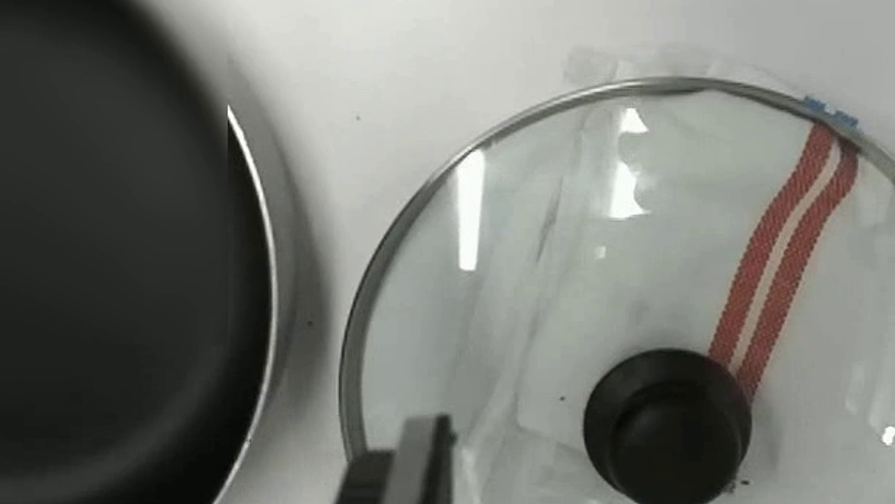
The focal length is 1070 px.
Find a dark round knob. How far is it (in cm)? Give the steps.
Position in the image: (670, 411)
Edge pixels: (584, 430), (749, 430)
Size in pixels = 749 - 584 = 165 px
Real size ≈ 6.0 cm
Distance = focal length · real size / size in pixels = 1070 · 6.0 / 165 = 38.9 cm
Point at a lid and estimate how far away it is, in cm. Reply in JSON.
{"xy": [670, 291], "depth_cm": 40.9}
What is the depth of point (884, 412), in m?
0.43
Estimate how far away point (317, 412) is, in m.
0.43
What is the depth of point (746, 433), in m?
0.40
